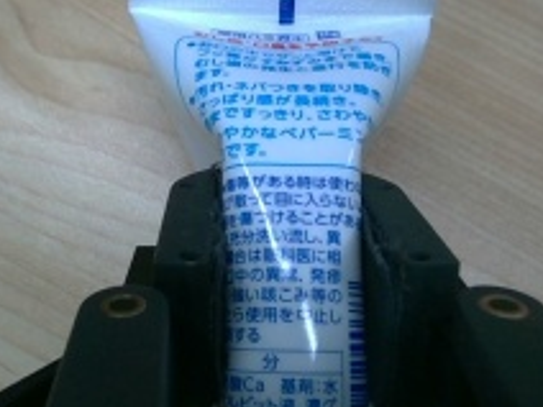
Depth of point column 165, row 170 from the viewer? A rough figure will do. Spell it out.

Fourteen centimetres.

Is point column 536, row 308 more in the foreground than point column 403, row 70? (Y/N)

Y.

Between point column 411, row 282 and point column 295, row 65, what's closest to the camera?

Point column 411, row 282.

Point column 252, row 398 and point column 536, row 62: which one is nearer to the camera?

Point column 252, row 398.

